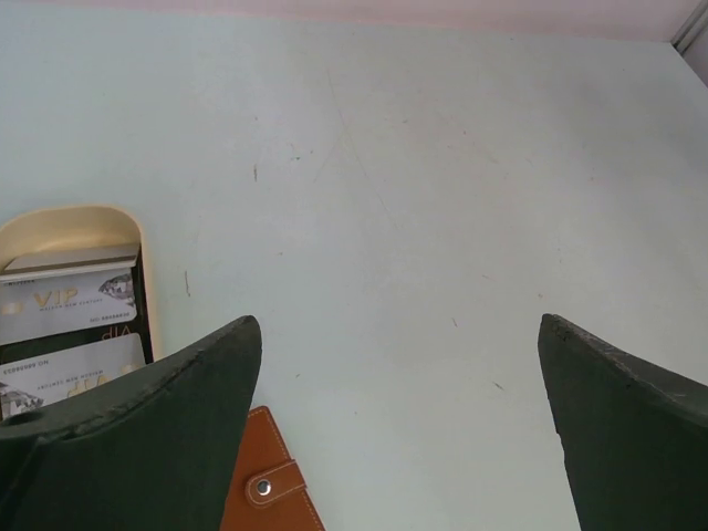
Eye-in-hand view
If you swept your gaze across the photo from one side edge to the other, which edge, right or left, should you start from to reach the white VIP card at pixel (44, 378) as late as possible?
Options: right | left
right
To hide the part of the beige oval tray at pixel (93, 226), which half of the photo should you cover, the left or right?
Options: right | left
left
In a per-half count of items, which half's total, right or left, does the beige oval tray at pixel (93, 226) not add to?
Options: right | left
right
